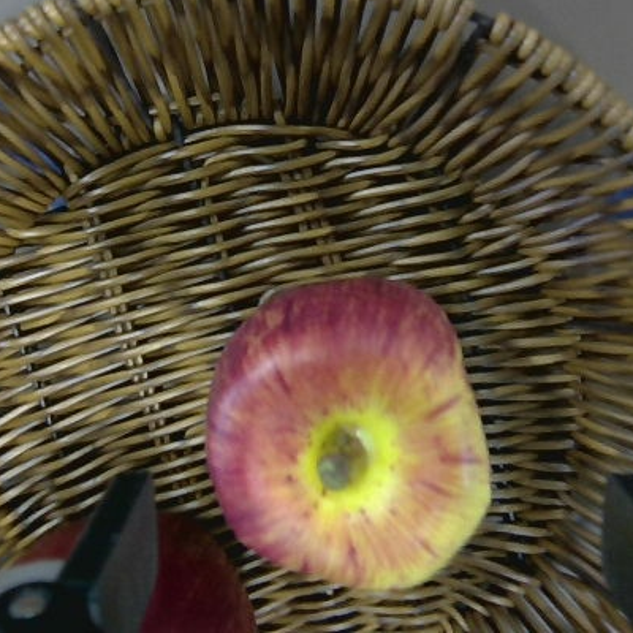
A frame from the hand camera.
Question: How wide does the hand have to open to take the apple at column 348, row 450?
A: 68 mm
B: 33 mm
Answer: A: 68 mm

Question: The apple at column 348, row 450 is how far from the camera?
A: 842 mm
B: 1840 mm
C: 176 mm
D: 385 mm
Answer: C: 176 mm

